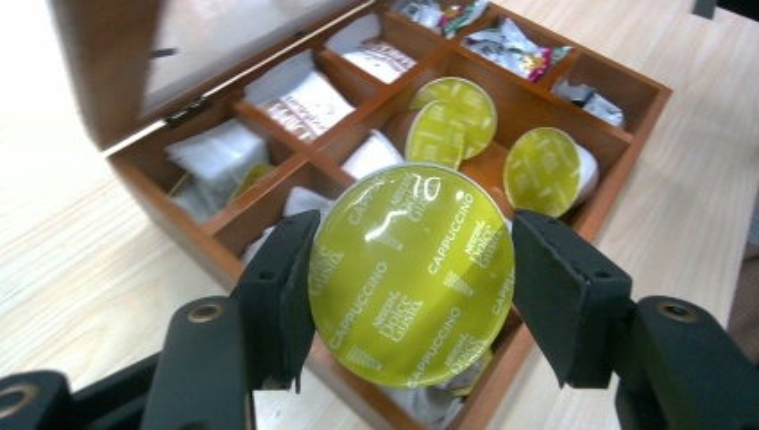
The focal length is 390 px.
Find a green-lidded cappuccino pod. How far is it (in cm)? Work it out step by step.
Location: (412, 271)
Opposite edges: (411, 163), (411, 387)
Span in pixels = 387 - 163 = 224 px
Real span: about 5.0 cm
Distance from the camera = focal length * real span / span in pixels = 390 * 5.0 / 224 = 8.7 cm
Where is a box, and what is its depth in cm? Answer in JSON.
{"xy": [144, 113], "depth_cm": 16.7}
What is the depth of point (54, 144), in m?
0.241
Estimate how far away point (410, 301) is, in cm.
8.4
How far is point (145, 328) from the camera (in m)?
0.189
